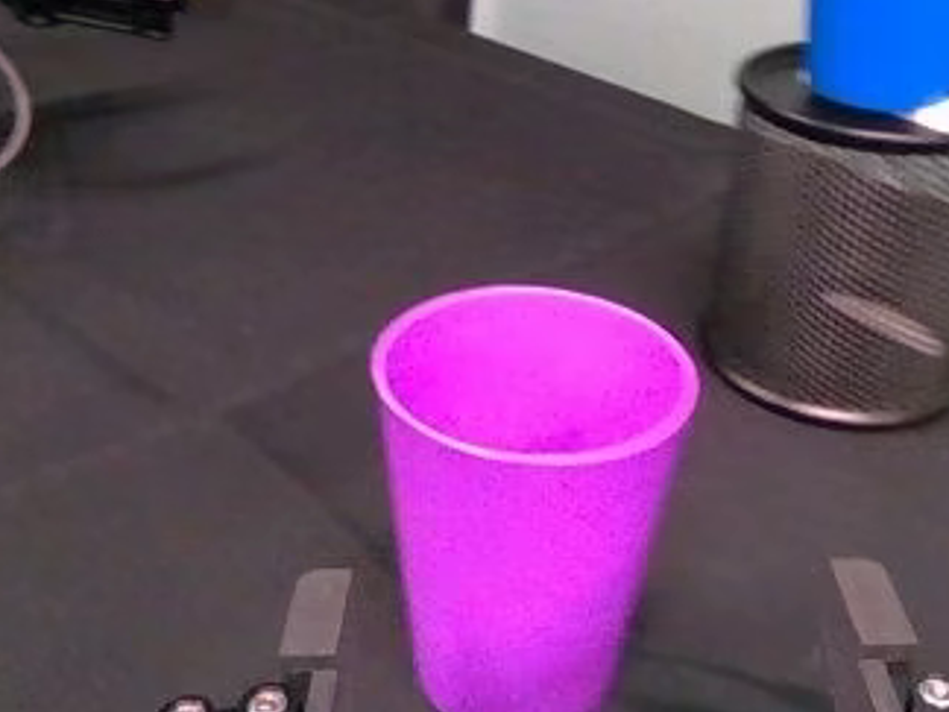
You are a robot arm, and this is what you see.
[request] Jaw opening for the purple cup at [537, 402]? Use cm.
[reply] 5.2
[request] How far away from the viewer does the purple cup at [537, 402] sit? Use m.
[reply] 0.263
